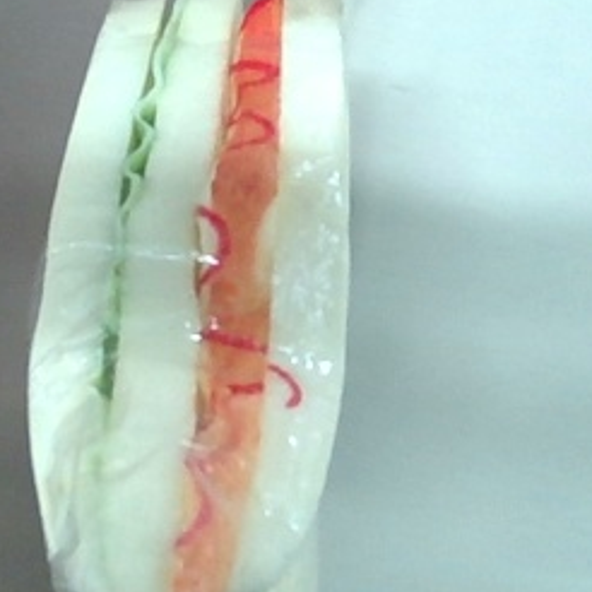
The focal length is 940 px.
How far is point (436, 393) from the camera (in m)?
0.314
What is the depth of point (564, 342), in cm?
30.7
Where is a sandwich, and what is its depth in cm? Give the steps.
Location: (193, 391)
Edges: (30, 369), (342, 369)
Span in the image = 342 - 30 = 312 px
Actual span ≈ 4.7 cm
Distance = focal length * actual span / span in the image = 940 * 4.7 / 312 = 14.2 cm
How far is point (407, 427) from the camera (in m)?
0.318
